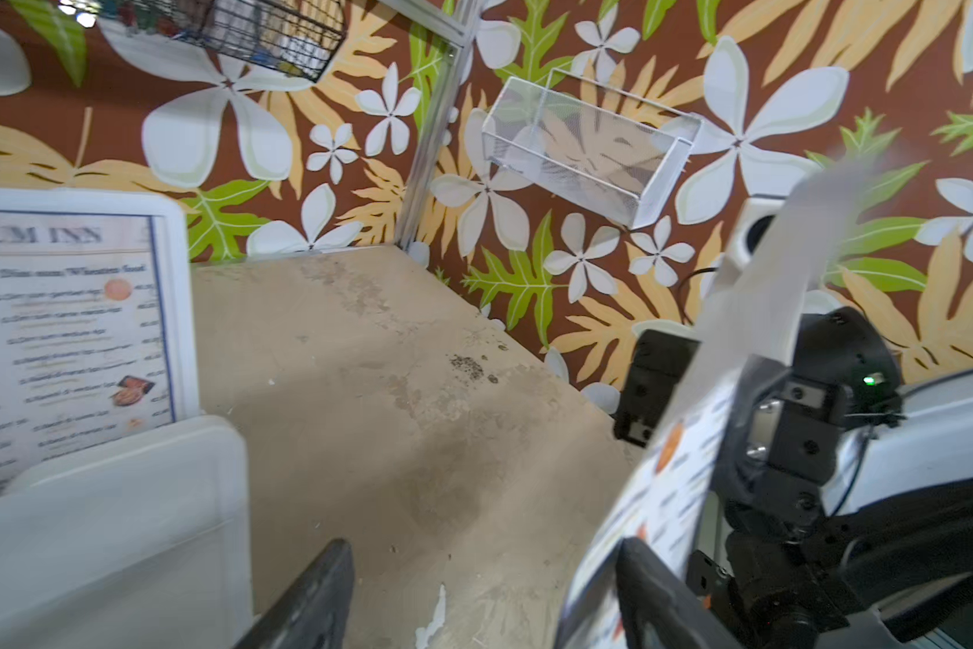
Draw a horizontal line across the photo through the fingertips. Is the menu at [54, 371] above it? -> Yes.
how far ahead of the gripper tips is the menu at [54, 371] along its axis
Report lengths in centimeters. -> 13.9 centimeters.
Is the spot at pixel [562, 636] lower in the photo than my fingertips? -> Yes.
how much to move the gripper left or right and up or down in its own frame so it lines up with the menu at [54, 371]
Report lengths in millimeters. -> 263 millimeters to the left, then 34 millimeters down.
